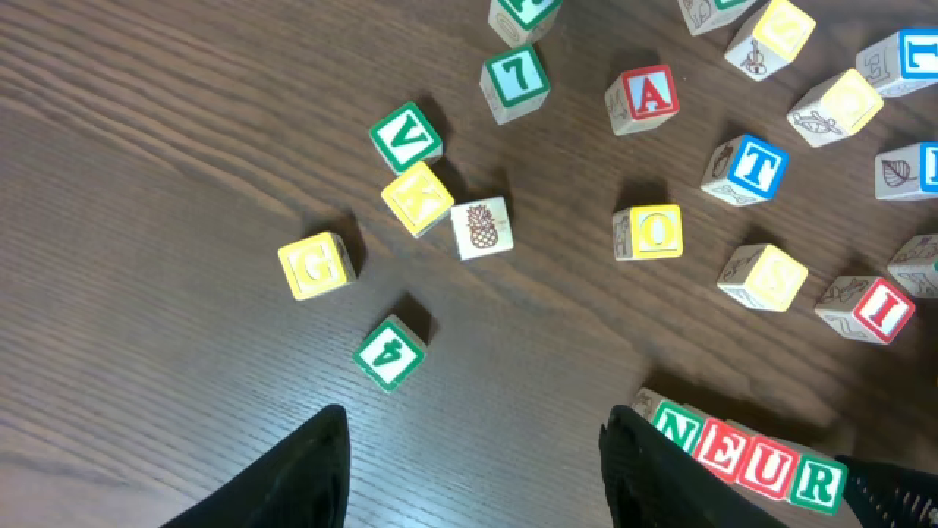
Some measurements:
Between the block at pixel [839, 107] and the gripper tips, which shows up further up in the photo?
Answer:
The block at pixel [839, 107].
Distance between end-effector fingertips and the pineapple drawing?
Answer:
Approx. 17.9 cm.
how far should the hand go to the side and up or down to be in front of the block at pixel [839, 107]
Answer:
Right 21.7 cm; up 3.3 cm.
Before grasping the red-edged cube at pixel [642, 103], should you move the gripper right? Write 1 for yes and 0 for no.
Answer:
1
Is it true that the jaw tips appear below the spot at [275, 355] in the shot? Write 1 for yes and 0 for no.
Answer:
1.
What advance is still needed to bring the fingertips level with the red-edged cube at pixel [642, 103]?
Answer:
Approx. 21.4 cm.
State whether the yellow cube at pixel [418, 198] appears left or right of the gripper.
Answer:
Left.
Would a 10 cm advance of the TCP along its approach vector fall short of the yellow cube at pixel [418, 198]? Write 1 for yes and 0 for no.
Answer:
1
